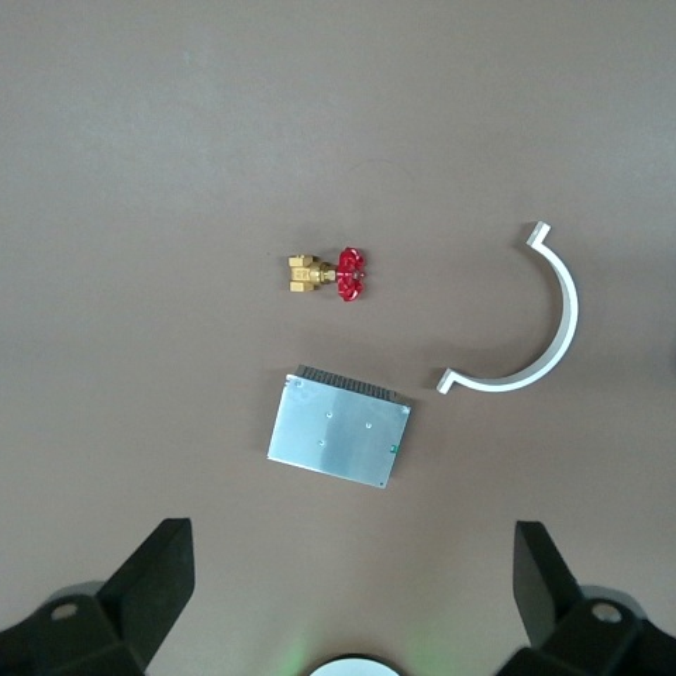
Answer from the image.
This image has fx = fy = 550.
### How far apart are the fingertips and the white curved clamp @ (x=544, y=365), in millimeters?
431

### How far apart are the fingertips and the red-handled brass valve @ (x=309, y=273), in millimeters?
398

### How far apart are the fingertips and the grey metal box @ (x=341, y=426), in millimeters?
399

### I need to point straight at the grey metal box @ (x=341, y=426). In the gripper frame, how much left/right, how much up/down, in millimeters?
left by 38 / down by 57

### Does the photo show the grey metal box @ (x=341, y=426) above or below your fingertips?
above

